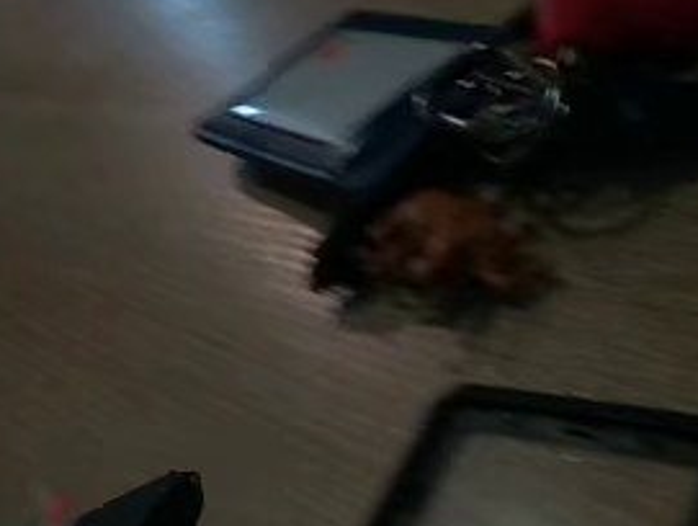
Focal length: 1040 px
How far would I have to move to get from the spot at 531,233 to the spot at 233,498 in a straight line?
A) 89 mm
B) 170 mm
A) 89 mm
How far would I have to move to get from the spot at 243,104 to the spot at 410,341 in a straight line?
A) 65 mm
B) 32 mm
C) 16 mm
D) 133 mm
D) 133 mm
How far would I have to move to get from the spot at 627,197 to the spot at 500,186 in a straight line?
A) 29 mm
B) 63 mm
A) 29 mm
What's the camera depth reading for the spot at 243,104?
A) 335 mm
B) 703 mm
A) 335 mm
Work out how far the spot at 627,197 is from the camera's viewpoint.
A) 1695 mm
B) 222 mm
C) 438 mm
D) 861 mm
B) 222 mm
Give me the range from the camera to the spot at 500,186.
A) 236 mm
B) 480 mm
A) 236 mm
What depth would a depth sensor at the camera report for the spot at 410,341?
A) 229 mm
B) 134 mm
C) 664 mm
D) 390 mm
A) 229 mm
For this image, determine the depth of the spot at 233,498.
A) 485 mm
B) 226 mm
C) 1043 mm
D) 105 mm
B) 226 mm
